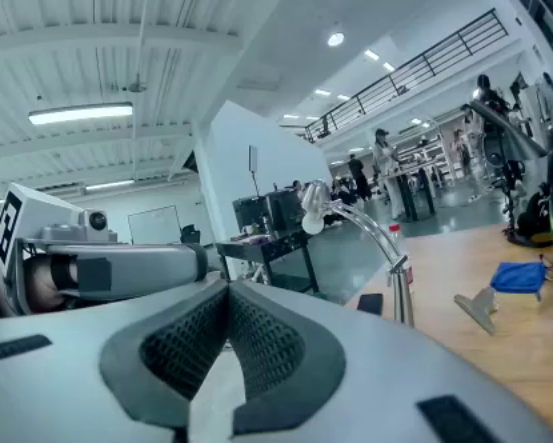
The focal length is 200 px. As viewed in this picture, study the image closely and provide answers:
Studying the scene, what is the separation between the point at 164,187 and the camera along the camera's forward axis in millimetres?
4458

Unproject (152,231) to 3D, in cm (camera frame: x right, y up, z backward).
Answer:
(-284.8, -31.1, -414.2)

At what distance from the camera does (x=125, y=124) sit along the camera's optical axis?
2.385 metres

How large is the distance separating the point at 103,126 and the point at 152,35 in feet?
6.621

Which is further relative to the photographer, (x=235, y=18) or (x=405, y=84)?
(x=405, y=84)

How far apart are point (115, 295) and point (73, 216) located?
10.5 cm

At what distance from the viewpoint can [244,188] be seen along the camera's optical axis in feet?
11.335

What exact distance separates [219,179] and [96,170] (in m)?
3.207

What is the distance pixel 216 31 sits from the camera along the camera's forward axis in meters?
1.396

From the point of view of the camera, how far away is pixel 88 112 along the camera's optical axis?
1393 millimetres

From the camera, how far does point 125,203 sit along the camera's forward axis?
396.8 cm

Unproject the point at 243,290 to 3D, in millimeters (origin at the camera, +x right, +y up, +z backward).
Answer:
(-16, -35, -100)

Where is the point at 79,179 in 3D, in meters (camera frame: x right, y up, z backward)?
(-4.447, 0.811, -3.168)

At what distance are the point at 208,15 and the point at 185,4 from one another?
0.256 metres

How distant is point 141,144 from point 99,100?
1.665 metres

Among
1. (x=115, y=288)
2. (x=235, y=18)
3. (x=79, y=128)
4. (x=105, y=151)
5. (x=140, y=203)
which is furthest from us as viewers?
(x=140, y=203)

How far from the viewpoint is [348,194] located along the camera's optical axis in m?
5.020

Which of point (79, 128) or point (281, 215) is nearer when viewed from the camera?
point (79, 128)

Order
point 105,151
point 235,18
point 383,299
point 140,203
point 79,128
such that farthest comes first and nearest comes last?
point 140,203 > point 105,151 > point 79,128 > point 235,18 > point 383,299

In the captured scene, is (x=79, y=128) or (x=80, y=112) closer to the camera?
(x=80, y=112)

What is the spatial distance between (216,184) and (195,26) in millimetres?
2227

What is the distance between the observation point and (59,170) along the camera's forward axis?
8.886 feet

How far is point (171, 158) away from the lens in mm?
4264
